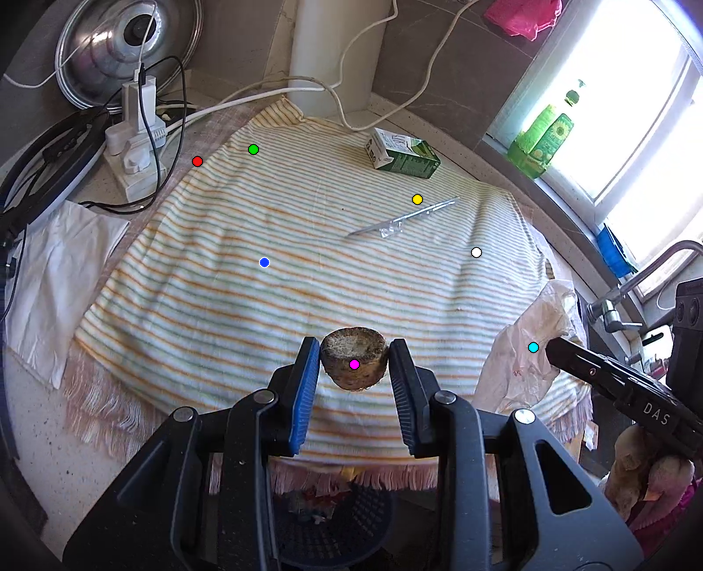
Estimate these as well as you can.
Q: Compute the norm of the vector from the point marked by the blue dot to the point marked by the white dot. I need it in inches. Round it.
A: About 10 inches.
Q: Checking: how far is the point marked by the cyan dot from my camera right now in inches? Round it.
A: About 5 inches.
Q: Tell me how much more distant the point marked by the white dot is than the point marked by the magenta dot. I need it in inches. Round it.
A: About 9 inches.
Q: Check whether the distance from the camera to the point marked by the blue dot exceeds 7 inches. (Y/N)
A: Y.
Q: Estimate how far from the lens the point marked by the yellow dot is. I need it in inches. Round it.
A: About 14 inches.
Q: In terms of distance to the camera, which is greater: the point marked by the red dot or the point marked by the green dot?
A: The point marked by the green dot.
